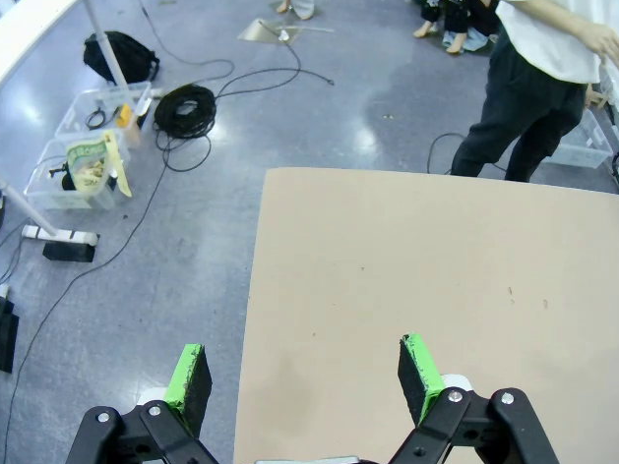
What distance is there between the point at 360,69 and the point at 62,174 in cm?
179.3

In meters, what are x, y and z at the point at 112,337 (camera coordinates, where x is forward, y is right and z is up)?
(1.262, -0.803, -0.429)

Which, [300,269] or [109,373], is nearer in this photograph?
[300,269]

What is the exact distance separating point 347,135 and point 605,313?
1.436 meters

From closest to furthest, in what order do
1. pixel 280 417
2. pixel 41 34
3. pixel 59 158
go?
pixel 280 417 < pixel 41 34 < pixel 59 158

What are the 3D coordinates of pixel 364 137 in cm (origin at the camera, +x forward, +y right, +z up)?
(166.5, 26.6, 45.7)

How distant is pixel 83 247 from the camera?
1445mm

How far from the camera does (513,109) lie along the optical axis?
0.851m

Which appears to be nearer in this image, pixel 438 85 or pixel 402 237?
pixel 402 237

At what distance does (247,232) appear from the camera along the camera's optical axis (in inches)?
57.52

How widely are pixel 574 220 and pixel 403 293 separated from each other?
1.065ft

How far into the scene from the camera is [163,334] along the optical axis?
1.270 m

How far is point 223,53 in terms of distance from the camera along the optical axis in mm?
2051

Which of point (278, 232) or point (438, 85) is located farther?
point (438, 85)

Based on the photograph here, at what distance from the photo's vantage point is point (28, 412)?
3.559 feet

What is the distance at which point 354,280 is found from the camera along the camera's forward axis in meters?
0.425

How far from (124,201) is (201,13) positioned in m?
1.793

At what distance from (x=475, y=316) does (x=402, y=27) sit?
2418 mm

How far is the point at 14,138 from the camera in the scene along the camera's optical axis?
1.847 m

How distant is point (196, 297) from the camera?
4.391 ft

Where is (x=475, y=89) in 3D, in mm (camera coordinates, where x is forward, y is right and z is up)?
(1852, 988, 847)

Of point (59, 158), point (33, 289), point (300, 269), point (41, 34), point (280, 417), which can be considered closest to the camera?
point (280, 417)

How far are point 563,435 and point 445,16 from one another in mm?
2429
